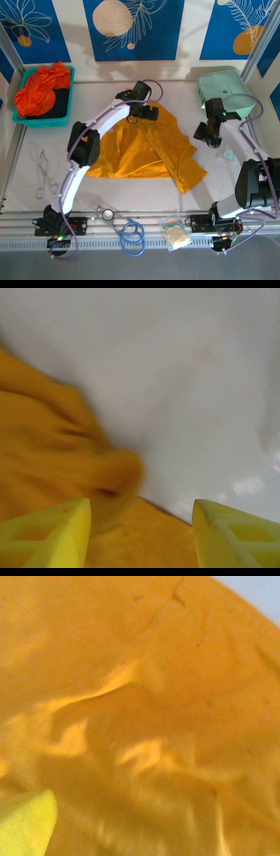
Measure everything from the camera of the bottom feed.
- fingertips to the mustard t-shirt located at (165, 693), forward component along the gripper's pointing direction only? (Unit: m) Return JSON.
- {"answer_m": 0.067}
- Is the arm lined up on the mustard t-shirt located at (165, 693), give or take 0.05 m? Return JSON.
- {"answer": true}
